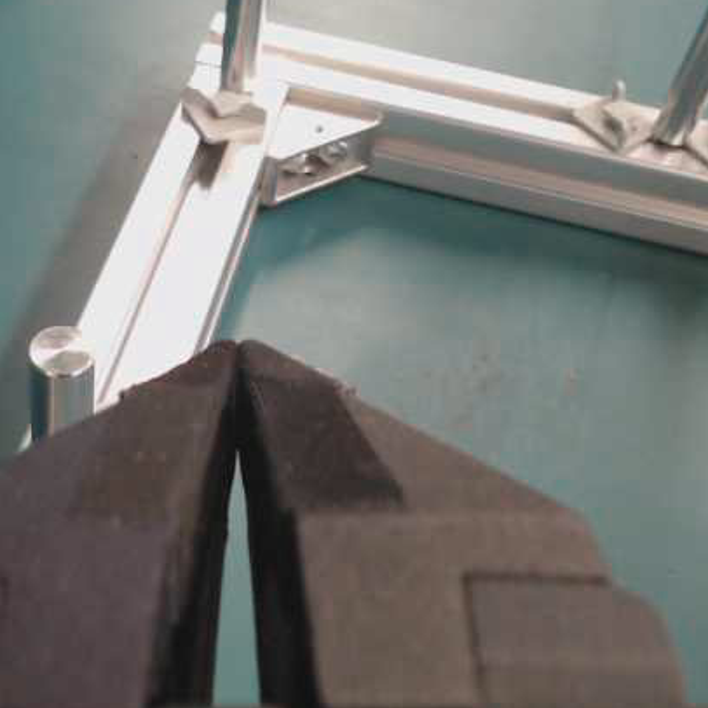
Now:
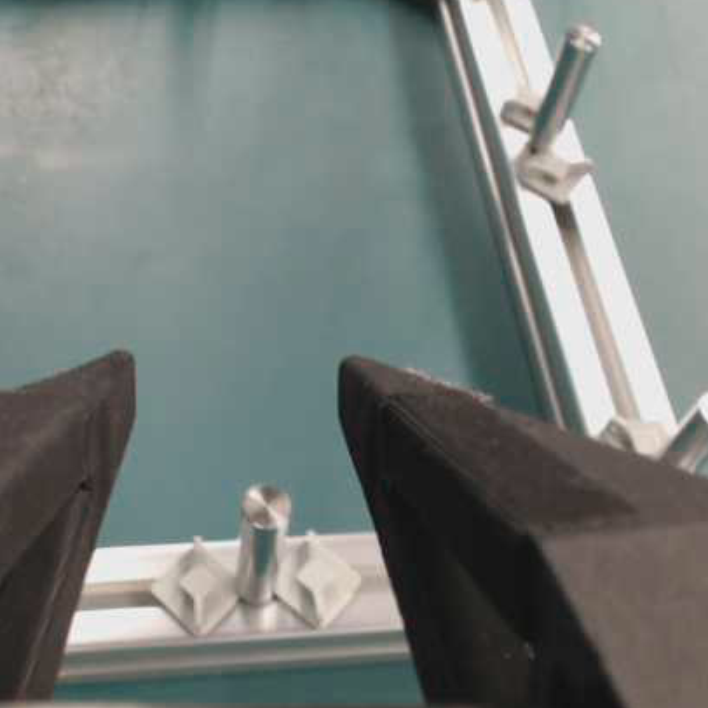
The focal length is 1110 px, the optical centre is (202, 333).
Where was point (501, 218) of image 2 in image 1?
out of view
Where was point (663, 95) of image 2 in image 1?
out of view
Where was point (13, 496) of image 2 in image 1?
on the gripper
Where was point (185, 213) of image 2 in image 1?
hidden
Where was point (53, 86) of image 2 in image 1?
[467, 377]
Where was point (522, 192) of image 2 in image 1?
out of view
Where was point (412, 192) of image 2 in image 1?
out of view
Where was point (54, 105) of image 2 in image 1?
[466, 408]
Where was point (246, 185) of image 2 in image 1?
out of view
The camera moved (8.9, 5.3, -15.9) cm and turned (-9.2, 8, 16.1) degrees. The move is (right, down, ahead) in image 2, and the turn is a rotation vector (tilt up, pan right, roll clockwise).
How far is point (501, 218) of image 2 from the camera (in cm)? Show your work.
Match in image 1: out of view, so can't triangulate
Estimated depth ~ 42.3 cm
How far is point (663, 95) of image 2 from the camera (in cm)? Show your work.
Match in image 1: out of view, so can't triangulate
Estimated depth ~ 47.8 cm
